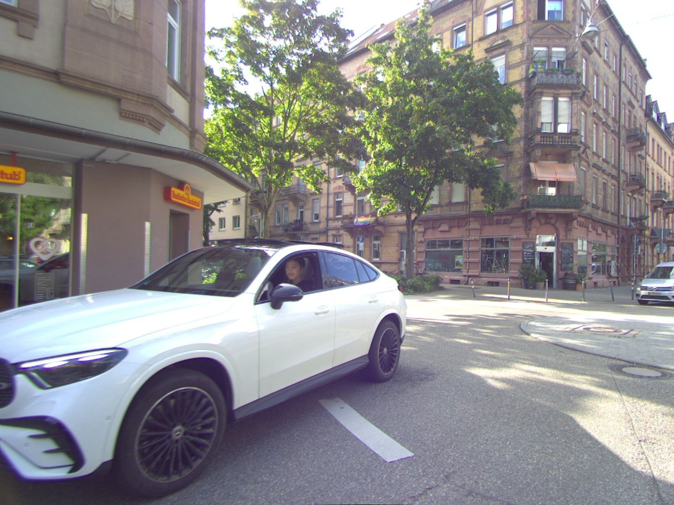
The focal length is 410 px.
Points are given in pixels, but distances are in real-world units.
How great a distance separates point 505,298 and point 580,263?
1173 centimetres

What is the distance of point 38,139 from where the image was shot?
6513 mm

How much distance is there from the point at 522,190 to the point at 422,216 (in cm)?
741

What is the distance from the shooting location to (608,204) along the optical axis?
2978 cm

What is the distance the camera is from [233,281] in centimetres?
519

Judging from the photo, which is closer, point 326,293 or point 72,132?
point 326,293

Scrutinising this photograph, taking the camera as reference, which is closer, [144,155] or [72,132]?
[72,132]

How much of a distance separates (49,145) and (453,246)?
24254 mm

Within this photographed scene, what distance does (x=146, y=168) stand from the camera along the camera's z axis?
26.2 feet

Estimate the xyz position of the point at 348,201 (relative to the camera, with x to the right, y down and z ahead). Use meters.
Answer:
(0.99, -4.20, 35.58)

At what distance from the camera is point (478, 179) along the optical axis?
2052 cm

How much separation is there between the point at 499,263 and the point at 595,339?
19213 mm

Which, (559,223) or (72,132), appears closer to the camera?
(72,132)

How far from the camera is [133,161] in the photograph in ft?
25.6

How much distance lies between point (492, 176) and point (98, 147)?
58.8ft

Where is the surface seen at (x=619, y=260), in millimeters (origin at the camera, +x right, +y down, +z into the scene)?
(23134, 601, 32358)

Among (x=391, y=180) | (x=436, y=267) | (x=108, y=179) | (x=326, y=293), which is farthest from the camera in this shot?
(x=436, y=267)

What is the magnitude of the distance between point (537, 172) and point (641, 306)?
1167cm

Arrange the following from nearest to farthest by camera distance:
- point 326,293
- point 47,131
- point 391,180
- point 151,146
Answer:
point 326,293 → point 47,131 → point 151,146 → point 391,180

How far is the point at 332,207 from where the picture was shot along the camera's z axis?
37188mm

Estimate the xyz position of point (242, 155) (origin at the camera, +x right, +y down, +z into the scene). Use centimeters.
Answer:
(-377, -373, 1701)

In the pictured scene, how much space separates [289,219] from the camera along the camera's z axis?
3992 cm

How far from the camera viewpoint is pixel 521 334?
7868 millimetres
